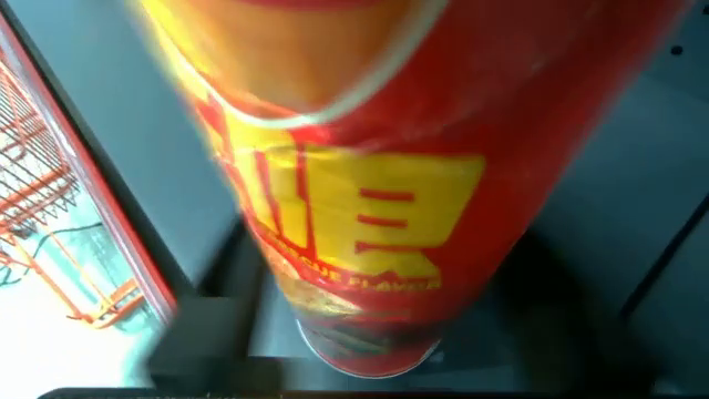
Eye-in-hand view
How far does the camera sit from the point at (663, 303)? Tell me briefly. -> About 15.5 centimetres from the camera.
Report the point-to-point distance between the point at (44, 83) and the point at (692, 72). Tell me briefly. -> 41.5 centimetres or so.
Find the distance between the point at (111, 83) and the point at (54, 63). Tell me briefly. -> About 5.8 centimetres, straight-line.
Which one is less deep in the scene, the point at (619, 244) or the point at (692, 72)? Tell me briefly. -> the point at (619, 244)
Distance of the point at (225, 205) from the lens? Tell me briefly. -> Close to 19.2 centimetres.
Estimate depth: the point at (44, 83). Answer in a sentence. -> It's roughly 25.9 centimetres from the lens.
